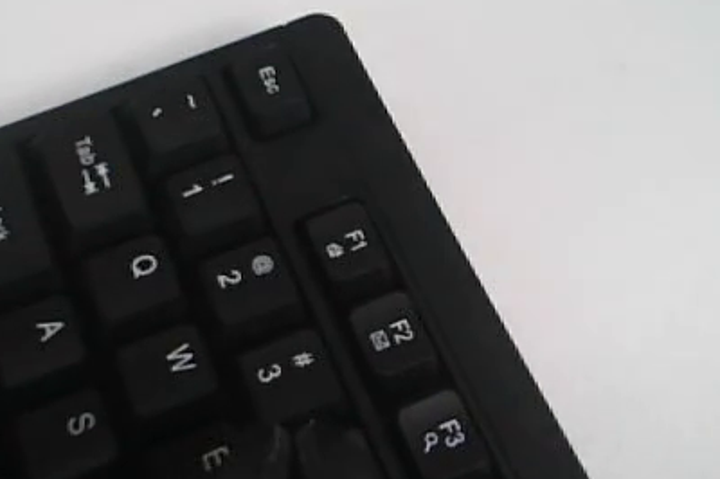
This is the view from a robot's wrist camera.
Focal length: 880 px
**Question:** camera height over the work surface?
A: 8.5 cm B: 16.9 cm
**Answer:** B: 16.9 cm

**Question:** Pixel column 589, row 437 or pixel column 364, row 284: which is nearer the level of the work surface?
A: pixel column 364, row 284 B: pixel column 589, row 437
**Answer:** B: pixel column 589, row 437

